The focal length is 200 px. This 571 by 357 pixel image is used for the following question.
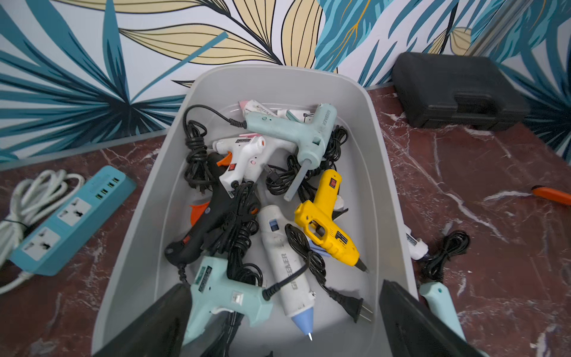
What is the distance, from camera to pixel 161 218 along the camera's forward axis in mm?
275

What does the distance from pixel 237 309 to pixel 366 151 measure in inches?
11.45

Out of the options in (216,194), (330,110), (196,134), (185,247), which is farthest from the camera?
(330,110)

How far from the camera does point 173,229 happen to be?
0.295m

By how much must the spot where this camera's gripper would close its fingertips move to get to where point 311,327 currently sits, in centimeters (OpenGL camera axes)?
(3.2, -12.2, -14.9)

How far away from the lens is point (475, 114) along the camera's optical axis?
0.431 metres

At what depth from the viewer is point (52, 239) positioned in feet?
0.916

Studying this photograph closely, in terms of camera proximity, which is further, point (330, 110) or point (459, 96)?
point (459, 96)

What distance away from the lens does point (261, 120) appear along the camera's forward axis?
0.333 metres

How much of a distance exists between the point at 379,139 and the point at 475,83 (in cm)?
33.4

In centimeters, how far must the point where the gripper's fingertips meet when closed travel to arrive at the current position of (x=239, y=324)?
20.0

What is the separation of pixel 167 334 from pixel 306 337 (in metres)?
0.240

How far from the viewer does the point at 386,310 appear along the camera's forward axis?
0.090 m

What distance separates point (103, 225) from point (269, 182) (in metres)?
0.274

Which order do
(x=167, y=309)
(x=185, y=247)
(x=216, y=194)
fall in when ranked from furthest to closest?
(x=216, y=194), (x=185, y=247), (x=167, y=309)

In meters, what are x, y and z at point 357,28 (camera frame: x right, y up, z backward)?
(0.152, 0.293, -0.418)

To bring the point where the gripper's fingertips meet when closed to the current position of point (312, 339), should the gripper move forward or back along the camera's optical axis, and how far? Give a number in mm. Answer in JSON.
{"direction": "forward", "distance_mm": 148}

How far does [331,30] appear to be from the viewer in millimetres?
402

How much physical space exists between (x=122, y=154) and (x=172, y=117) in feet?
0.375

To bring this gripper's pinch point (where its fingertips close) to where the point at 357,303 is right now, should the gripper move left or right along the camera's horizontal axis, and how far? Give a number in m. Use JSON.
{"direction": "right", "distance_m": 0.099}

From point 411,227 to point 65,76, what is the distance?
613mm

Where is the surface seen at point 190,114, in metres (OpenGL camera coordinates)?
(-0.161, 0.100, -0.340)

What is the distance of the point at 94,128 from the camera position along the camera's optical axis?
0.394 metres

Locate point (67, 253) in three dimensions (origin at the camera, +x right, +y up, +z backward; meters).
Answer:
(-0.315, -0.102, -0.289)

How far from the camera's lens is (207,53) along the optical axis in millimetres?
360

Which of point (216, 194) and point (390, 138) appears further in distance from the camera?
point (390, 138)

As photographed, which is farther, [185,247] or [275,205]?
[275,205]
